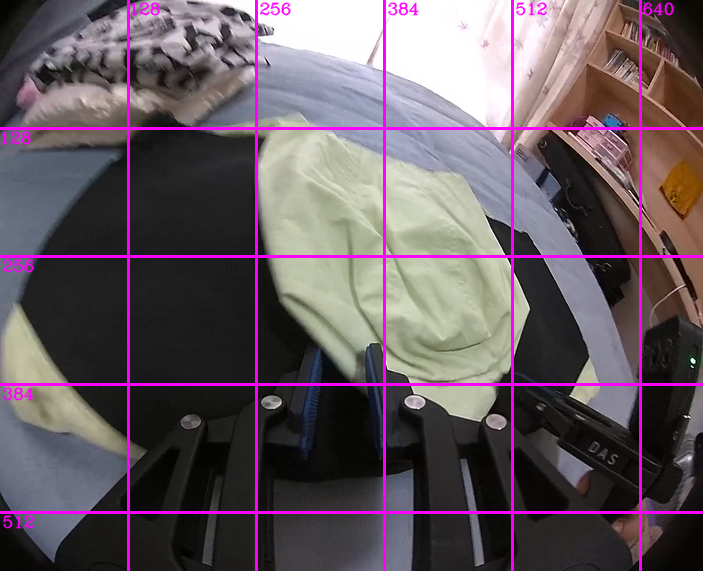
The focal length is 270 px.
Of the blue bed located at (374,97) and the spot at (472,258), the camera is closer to the spot at (472,258).
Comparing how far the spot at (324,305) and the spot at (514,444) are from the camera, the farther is the spot at (324,305).
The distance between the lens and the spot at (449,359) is six inches.
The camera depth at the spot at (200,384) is four inches.
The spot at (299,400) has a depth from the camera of three inches.
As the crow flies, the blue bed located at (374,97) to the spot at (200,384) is twenty-six inches.
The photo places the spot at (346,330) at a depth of five inches.
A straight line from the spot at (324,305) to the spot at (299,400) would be two inches long.
